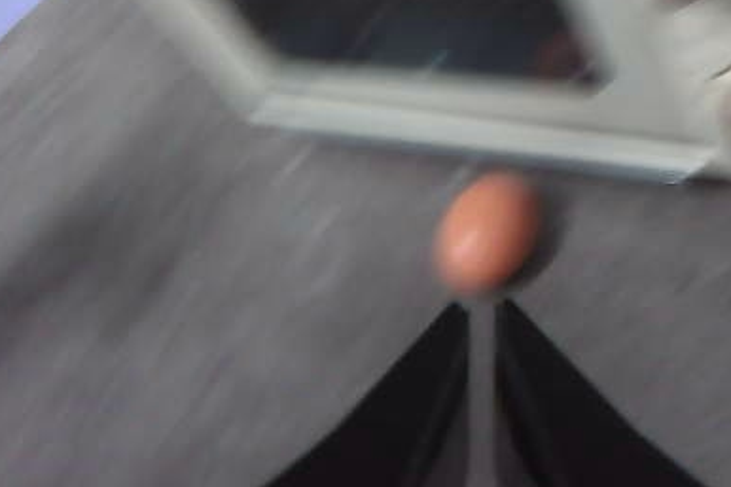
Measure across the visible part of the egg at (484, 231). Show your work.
Actual span ≈ 4.5 cm
Edges: (454, 201), (520, 266)
Span in pixels = √((520 − 454)² + (266 − 201)²) = 93 px
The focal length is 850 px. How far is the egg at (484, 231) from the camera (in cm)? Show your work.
Depth = focal length × actual span ÷ span in pixels = 850 × 4.5 ÷ 93 = 41.1 cm
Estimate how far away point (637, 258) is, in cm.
39.1
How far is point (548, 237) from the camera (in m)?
0.419
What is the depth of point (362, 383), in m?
0.401
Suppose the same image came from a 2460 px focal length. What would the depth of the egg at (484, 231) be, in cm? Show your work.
Depth = focal length × actual span ÷ span in pixels = 2460 × 4.5 ÷ 93 = 119.0 cm
